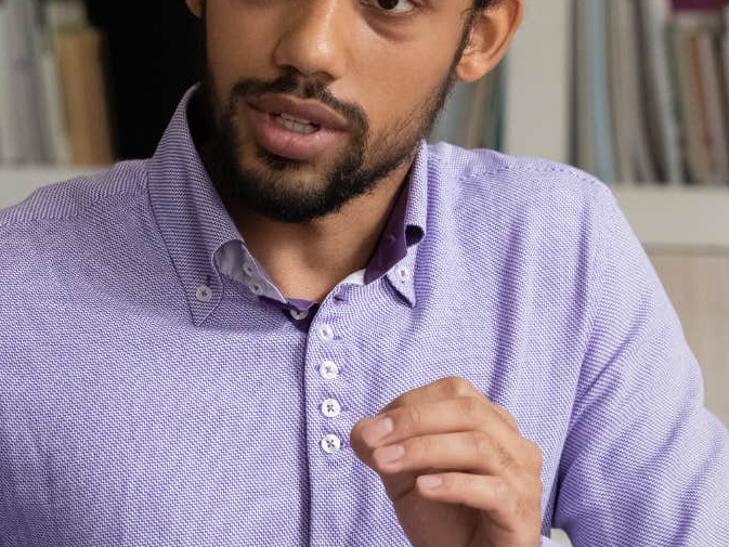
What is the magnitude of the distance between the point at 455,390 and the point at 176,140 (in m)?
0.42

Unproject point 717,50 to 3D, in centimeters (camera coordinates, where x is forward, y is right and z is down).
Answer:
(315, 51, -33)

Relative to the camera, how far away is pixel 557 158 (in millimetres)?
3104

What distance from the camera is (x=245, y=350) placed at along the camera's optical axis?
1.50 metres

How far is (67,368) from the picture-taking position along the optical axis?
1.47m

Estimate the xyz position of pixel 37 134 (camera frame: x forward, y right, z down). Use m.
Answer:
(3.20, -0.50, -0.21)

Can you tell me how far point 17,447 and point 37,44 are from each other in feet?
6.00

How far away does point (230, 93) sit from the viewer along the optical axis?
1.53 meters

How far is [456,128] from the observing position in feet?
10.4

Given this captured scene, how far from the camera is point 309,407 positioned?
148 cm

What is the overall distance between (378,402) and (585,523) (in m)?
0.18

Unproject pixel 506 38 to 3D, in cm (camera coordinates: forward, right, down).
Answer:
(175, 11, -19)

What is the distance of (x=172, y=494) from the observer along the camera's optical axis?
57.1 inches

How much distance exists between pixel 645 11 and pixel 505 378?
5.55ft

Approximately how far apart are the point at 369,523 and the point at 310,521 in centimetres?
4

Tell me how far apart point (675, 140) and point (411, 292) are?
5.43 ft

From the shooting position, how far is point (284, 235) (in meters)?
1.56

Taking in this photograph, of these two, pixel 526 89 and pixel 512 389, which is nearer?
pixel 512 389

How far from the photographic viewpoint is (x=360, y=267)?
158 centimetres
